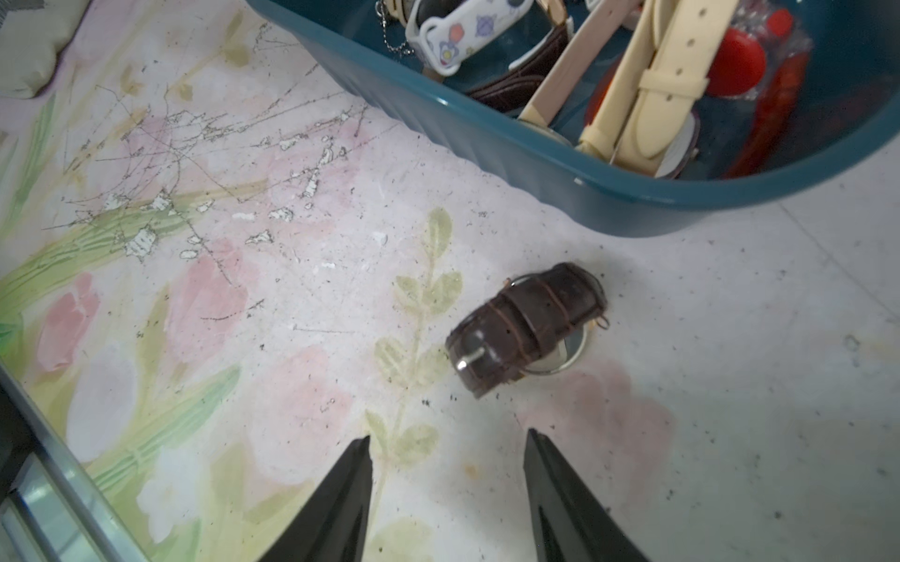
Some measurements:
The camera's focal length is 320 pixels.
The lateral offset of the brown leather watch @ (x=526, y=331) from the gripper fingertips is 2.0 cm right.
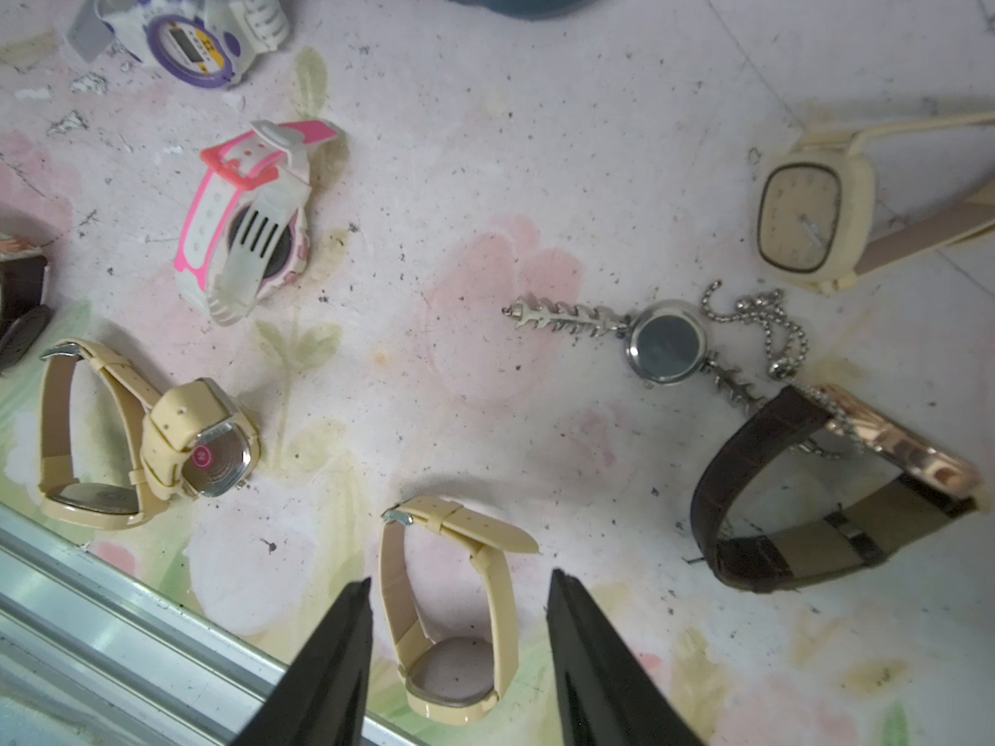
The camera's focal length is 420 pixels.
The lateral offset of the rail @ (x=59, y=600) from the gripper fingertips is 19.3 cm left.
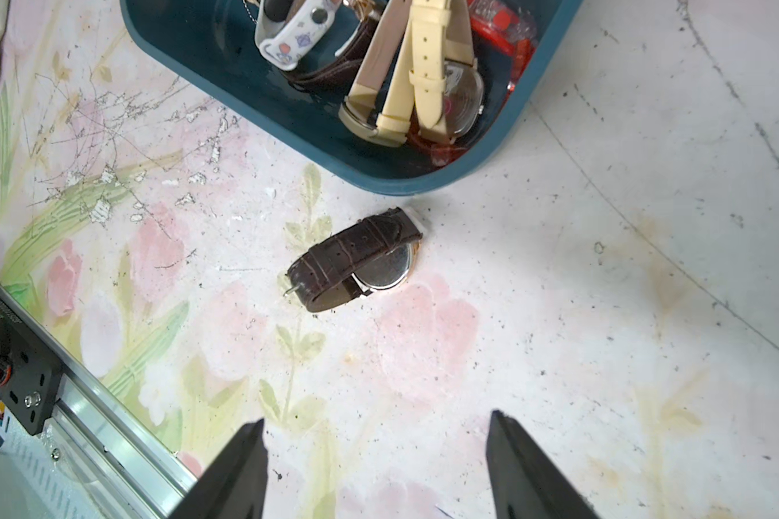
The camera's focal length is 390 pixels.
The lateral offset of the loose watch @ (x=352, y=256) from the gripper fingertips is 1.1 cm left.
